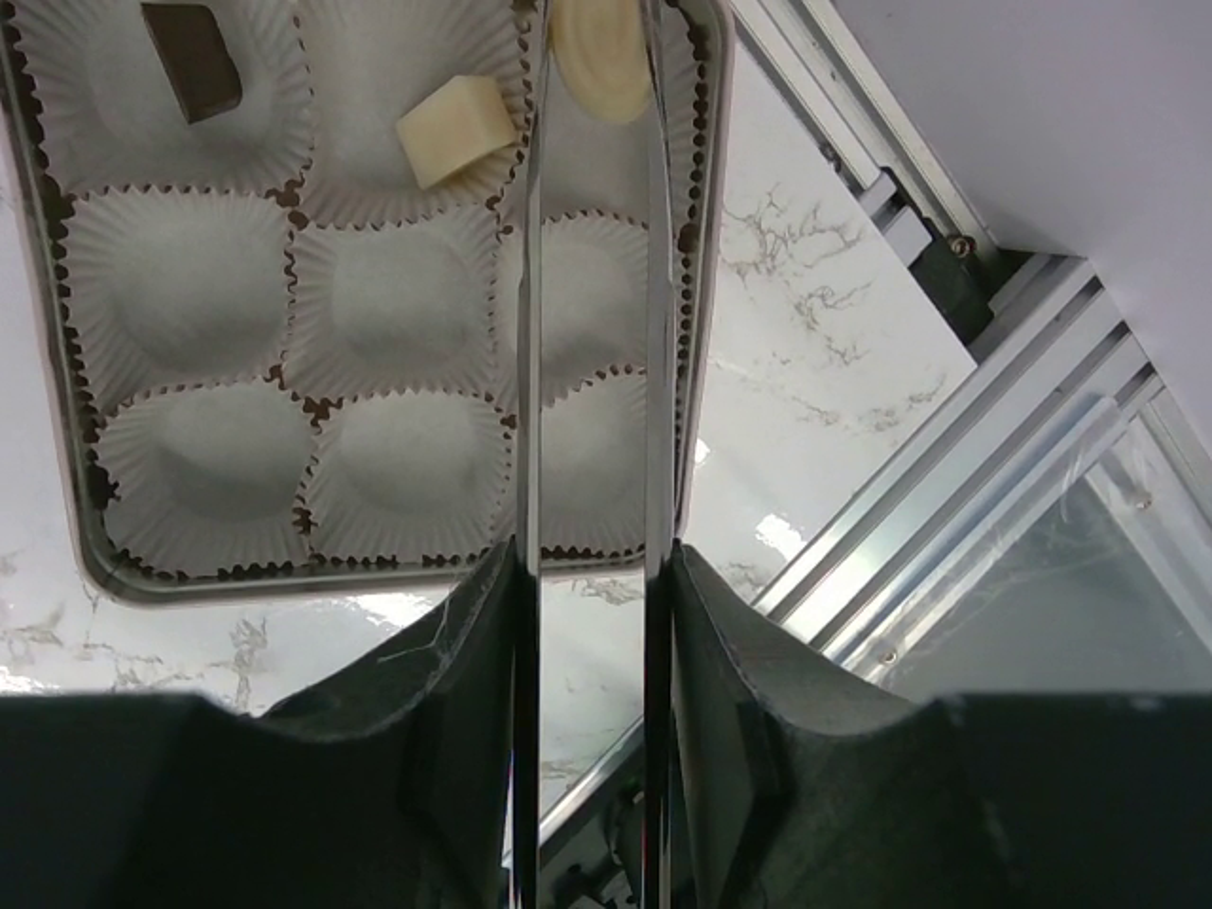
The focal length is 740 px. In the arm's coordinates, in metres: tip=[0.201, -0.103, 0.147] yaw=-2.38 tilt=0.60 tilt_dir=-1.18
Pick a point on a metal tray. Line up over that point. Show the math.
Metal tray: at (35, 199)
Spot straight below the gripper: (520, 425)
Error right in the image ~ -0.120 m
Error up in the image ~ 0.071 m
Image right, in the arm's axes = (cos(yaw), sin(yaw)) = (cos(-2.38), sin(-2.38)) = (-0.724, -0.690)
Image up, in the arm's axes = (-sin(yaw), cos(yaw)) = (0.690, -0.724)
Move = error right * image right + error up * image up = -0.120 * (-0.724, -0.690) + 0.071 * (0.690, -0.724) = (0.136, 0.031) m
Target = tip + move = (0.201, -0.103) + (0.136, 0.031) = (0.337, -0.072) m
Distance to move = sqrt(0.136**2 + 0.031**2) = 0.139 m
Lined up before moving (within 0.02 m)? 0.139 >= 0.02, so no
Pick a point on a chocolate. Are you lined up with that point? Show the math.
Chocolate: at (186, 36)
Spot straight below the gripper: (520, 425)
Error right in the image ~ -0.084 m
Error up in the image ~ 0.112 m
Image right, in the arm's axes = (cos(yaw), sin(yaw)) = (cos(-2.38), sin(-2.38)) = (-0.724, -0.690)
Image up, in the arm's axes = (-sin(yaw), cos(yaw)) = (0.690, -0.724)
Move = error right * image right + error up * image up = -0.084 * (-0.724, -0.690) + 0.112 * (0.690, -0.724) = (0.138, -0.023) m
Target = tip + move = (0.201, -0.103) + (0.138, -0.023) = (0.339, -0.126) m
Distance to move = sqrt(0.138**2 + (-0.023)**2) = 0.140 m
Lined up (within 0.02 m)? 0.140 >= 0.02, so no
